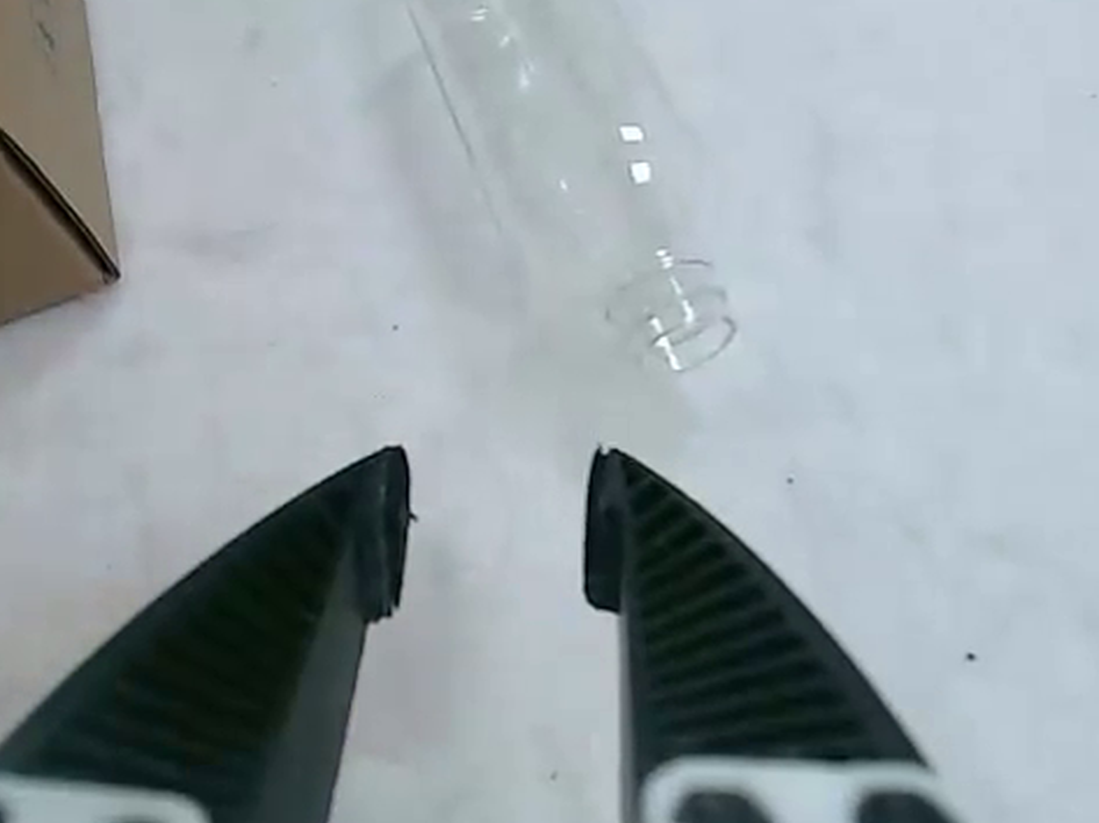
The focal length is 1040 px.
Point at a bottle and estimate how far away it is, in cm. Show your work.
Location: (556, 98)
Endpoints: (474, 162), (655, 76)
Apparent size = √((655 - 474)² + (162 - 76)²) = 200 px
True size ≈ 4.4 cm
Distance from the camera = focal length × true size / apparent size = 1040 × 4.4 / 200 = 22.9 cm
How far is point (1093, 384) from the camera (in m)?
0.184
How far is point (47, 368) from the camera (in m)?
0.215
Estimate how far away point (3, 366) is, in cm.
21.7
